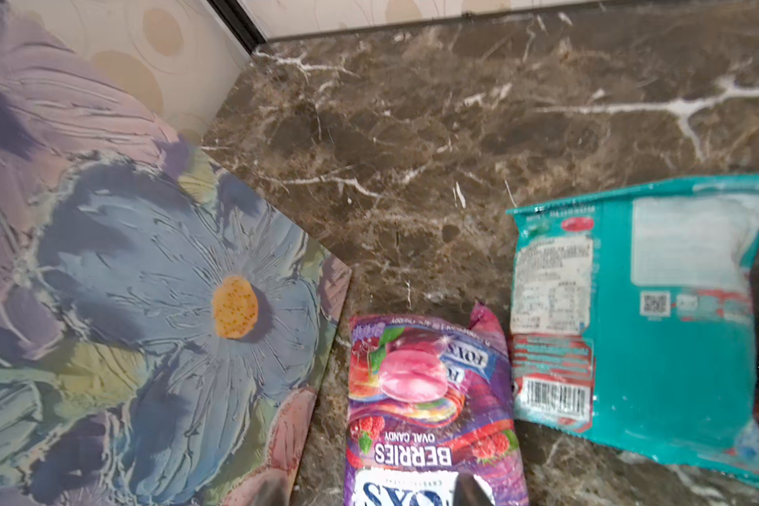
Operator: Sliding the teal packet at 631,319 straight sideways in the image until it meets the multicolour packet at 428,370, which direction would it travel: right or left?
Robot: left
Operator: If this photo were flipped top-to-bottom, on which side would the teal packet at 631,319 appear, left or right?
Robot: right
